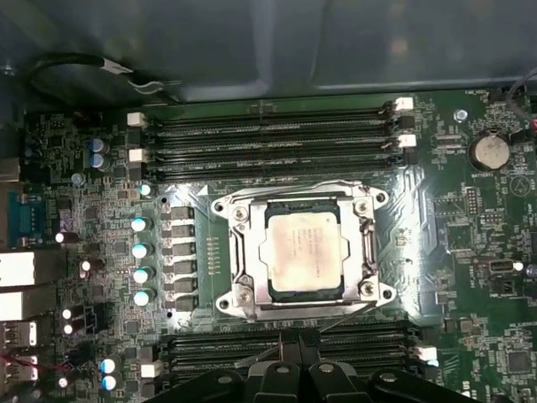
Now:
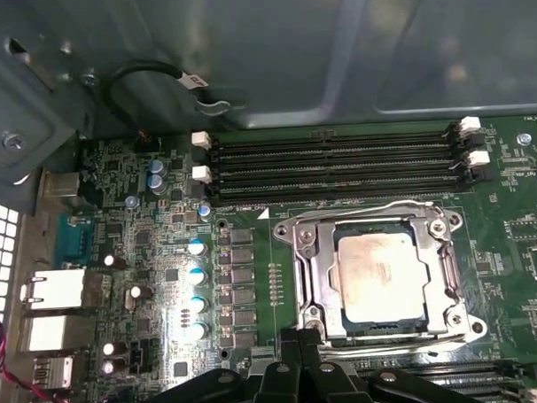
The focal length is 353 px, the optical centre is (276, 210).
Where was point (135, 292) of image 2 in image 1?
[85, 266]
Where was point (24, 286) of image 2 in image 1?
out of view
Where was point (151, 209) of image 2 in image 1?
[97, 185]
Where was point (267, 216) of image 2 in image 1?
[206, 192]
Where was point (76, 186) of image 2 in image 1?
[18, 171]
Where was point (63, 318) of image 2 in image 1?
[20, 294]
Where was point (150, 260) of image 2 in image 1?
[99, 234]
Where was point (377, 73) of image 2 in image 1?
[305, 59]
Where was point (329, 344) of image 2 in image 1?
[258, 308]
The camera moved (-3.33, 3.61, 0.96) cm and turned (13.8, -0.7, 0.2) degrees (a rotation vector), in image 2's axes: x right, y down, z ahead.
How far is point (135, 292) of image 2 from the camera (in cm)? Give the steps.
Match in image 1: (85, 266)
Lens distortion: small
Corrected for the turn = (85, 266) rotated by (-13.8, 0.7, -0.2) degrees = (78, 358)
Parallax in y = 358 - 292 = 66 px
Pixels from centre = 358 - 210 = 148 px
Depth = (focal length * move down - pixels from centre * move ahead) / parallax = (353 * 3.61 - 148 * 0.96) / 66 = (1274.33 - 142.08) / 66 = 1132.25 / 66 = 17.2 cm
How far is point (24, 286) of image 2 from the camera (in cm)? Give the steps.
Match in image 1: out of view, so can't triangulate
Depth ~ 15.2 cm
